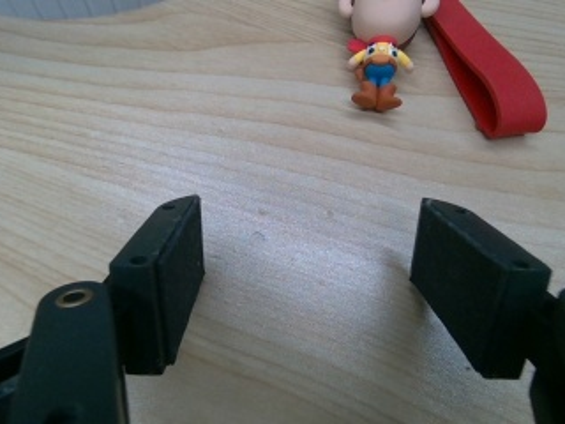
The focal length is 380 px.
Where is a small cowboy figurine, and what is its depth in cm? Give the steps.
Location: (375, 62)
Edges: (380, 37), (380, 110)
Span in the image = 110 - 37 = 73 px
Real span: about 2.6 cm
Depth = focal length * real span / span in the image = 380 * 2.6 / 73 = 13.5 cm
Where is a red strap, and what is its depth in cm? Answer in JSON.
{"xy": [497, 85], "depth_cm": 12.3}
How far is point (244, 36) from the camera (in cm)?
15.4
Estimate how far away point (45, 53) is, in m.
0.15
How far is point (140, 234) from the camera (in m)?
0.08
